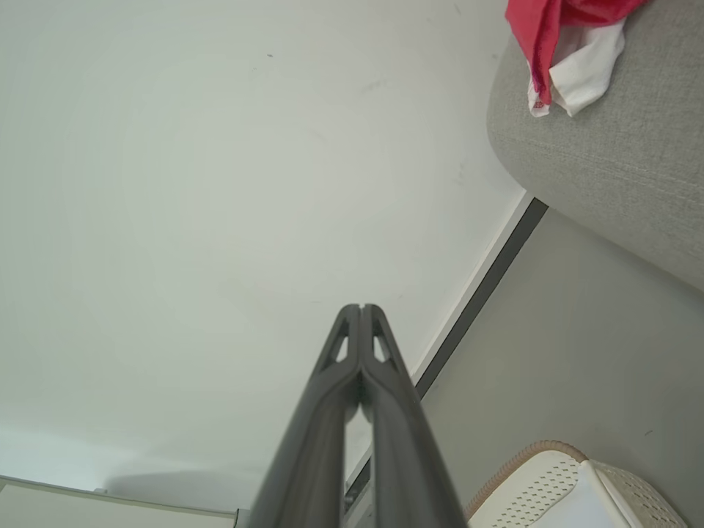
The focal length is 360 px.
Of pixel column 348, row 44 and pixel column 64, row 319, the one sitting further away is pixel column 64, row 319.
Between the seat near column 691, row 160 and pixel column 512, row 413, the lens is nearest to the seat near column 691, row 160.
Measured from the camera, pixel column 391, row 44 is 59cm away.
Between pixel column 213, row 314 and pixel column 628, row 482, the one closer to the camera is pixel column 628, row 482.
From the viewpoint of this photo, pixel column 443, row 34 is 59cm away.
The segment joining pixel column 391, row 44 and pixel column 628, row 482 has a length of 67cm.
